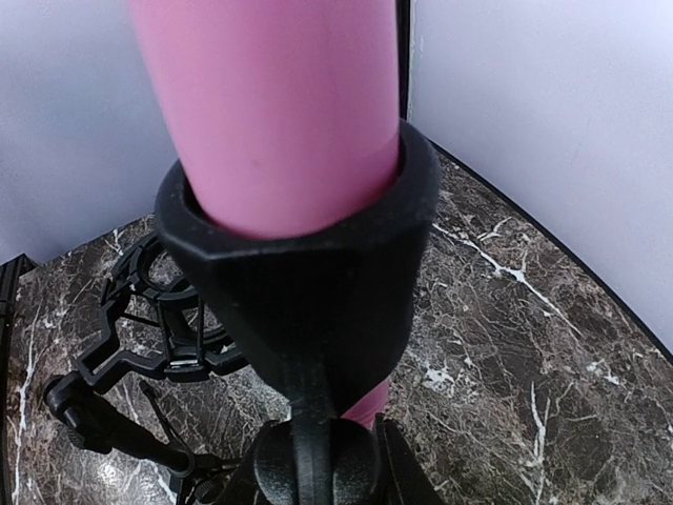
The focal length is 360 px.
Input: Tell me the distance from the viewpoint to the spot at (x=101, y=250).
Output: ~18 inches
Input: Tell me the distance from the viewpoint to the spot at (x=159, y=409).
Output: ~11 inches
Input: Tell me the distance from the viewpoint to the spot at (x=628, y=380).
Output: ~11 inches
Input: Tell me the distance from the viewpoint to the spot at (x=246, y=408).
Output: ~12 inches
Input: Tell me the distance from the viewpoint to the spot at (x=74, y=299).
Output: ~15 inches
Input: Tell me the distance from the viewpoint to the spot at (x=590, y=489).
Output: ~8 inches
